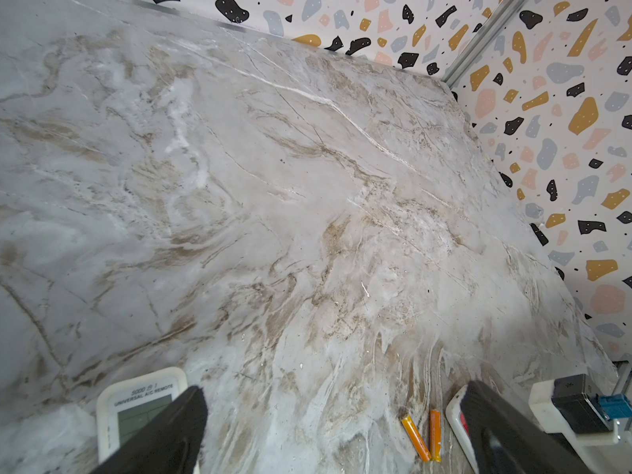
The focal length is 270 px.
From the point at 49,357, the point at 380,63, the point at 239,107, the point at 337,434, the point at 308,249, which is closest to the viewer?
the point at 49,357

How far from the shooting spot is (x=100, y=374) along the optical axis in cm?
19.3

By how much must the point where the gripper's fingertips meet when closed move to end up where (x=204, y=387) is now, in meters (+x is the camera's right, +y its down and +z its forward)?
(-0.093, 0.056, 0.120)

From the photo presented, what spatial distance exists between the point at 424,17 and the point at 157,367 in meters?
0.699

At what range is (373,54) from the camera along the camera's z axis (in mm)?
578

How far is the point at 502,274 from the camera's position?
436mm

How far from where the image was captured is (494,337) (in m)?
0.362

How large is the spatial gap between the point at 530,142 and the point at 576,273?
0.294m

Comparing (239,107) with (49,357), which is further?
(239,107)

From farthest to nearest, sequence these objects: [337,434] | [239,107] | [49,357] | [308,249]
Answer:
[239,107], [308,249], [337,434], [49,357]

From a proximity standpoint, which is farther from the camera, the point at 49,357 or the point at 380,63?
the point at 380,63

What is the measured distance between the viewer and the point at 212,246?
26.1cm

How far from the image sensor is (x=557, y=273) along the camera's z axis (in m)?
0.518

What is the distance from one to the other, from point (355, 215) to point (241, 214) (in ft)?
0.478

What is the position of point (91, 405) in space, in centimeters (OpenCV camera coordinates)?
(-15.1, 10.6, 18.5)

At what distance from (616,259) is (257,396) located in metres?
0.713

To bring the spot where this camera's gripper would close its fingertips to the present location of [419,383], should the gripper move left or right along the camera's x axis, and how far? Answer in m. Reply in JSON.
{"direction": "right", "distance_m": 0.111}

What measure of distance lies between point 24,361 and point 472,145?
0.733m

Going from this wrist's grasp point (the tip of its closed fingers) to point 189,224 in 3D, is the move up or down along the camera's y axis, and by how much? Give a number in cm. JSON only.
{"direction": "up", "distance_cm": 6.5}

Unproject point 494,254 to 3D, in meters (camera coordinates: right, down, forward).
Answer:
(0.315, 0.029, 0.448)

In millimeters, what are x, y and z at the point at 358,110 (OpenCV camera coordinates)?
(73, -200, 458)

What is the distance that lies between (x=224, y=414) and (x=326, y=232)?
0.641ft

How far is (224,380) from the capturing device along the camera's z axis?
0.218 meters

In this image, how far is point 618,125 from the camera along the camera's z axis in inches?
18.75

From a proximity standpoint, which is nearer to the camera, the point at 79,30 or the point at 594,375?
the point at 79,30

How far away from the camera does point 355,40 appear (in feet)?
1.765

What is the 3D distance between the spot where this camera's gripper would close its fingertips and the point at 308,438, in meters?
0.170
